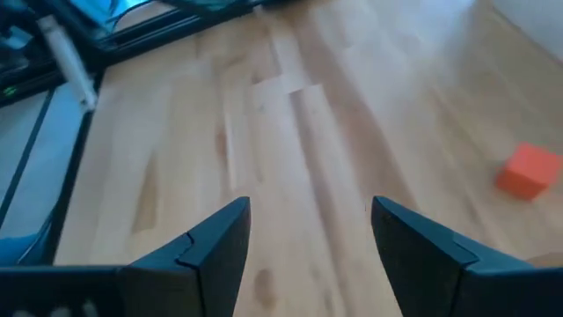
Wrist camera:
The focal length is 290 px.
Straight-line range from the fingertips to the orange block at (x=526, y=176): 20.5 cm.
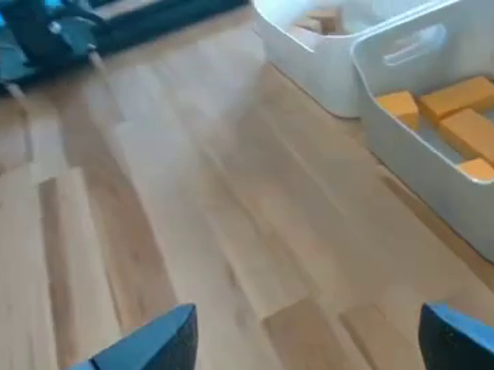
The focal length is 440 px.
Straight-line range from the fingertips to the orange block at (x=472, y=133): 28.9 cm.
